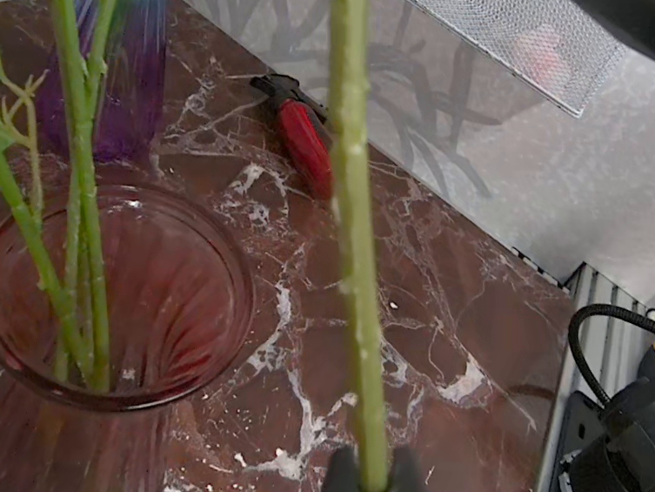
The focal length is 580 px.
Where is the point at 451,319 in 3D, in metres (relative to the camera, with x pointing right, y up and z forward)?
(0.130, -0.066, 0.610)

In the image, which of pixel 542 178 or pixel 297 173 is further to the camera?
pixel 542 178

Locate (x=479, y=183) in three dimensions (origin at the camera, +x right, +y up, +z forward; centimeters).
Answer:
(21.2, 8.3, 78.7)

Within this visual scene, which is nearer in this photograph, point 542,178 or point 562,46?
point 562,46

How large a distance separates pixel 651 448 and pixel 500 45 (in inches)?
14.27

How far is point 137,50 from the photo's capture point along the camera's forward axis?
505mm

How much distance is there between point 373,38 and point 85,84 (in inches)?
23.36

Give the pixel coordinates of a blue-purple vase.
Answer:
[134, 25]

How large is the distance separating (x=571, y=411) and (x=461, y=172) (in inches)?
12.95

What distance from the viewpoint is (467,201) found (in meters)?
0.809

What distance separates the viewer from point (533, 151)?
2.385 ft

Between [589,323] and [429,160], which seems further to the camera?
[429,160]

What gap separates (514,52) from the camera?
0.569 meters

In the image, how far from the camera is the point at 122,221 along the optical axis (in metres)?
0.269

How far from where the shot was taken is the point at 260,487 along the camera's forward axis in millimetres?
439

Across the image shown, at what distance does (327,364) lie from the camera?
0.520 meters

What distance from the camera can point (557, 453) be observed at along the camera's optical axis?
0.542 metres

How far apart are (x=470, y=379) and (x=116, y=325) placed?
0.374m
